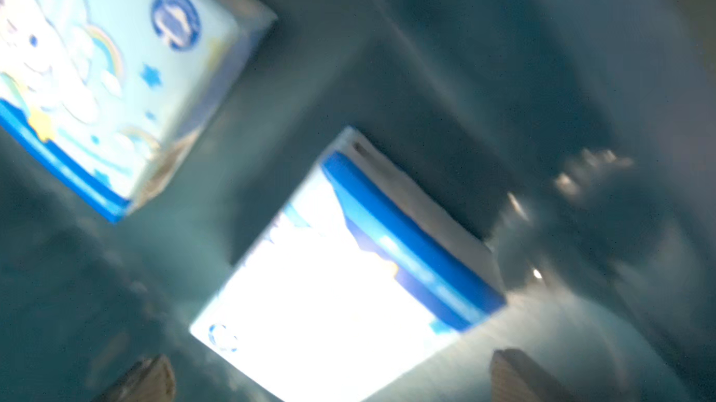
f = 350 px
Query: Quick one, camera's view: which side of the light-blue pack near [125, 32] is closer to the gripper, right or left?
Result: Right.
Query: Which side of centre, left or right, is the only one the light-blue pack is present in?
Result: Left.
